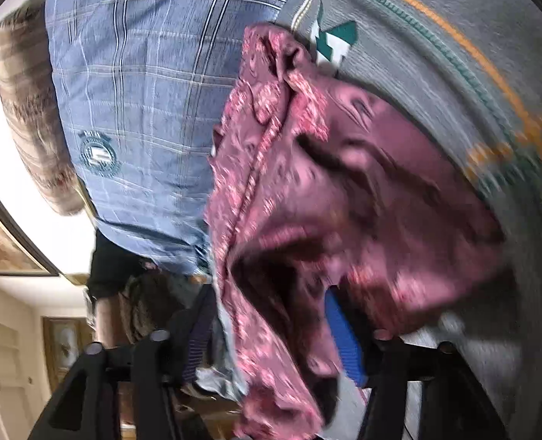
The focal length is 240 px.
Q: Are the camera and point x=301, y=231 less than 9 cm apart?
A: no
Q: Tell me which of point x=216, y=34 and point x=360, y=349 sits nearer to the lens. Tell me briefly.
A: Point x=360, y=349, it seems.
Q: Point to a blue plaid quilt, then give the depth in centimetres.
A: x=138, y=78, 30 cm
